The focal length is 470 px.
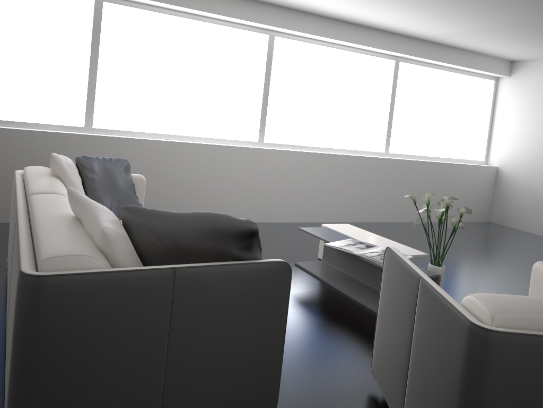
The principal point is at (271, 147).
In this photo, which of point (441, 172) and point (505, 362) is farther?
point (441, 172)

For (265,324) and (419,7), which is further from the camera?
(419,7)

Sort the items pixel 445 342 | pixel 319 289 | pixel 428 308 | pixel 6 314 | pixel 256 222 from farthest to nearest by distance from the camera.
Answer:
pixel 256 222 > pixel 319 289 > pixel 6 314 > pixel 428 308 > pixel 445 342

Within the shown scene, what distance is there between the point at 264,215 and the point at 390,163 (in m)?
1.95

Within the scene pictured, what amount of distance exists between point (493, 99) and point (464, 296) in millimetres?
4681

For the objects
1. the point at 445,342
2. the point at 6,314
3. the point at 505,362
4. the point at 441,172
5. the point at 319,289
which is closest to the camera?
the point at 505,362

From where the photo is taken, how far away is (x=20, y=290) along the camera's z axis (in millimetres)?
1344

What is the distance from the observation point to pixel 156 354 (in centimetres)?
153

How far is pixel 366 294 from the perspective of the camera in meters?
3.35

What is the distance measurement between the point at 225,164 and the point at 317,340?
288 cm

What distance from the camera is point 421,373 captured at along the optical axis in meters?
1.61

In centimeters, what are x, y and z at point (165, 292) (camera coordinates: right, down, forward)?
(-35, 47, 152)

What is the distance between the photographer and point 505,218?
7081 mm

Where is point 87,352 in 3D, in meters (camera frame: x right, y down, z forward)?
(-0.56, 0.62, 1.41)

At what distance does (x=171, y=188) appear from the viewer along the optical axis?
4.97m

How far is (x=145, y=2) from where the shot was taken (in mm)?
4820

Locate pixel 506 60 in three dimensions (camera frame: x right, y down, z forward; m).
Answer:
(3.57, -1.32, 7.11)

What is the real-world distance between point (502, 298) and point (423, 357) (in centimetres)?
36

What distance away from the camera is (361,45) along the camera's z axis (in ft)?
19.3

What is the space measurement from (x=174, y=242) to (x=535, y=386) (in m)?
1.20

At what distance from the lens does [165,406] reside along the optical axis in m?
1.56

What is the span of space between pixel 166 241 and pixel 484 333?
108 centimetres

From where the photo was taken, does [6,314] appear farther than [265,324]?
Yes
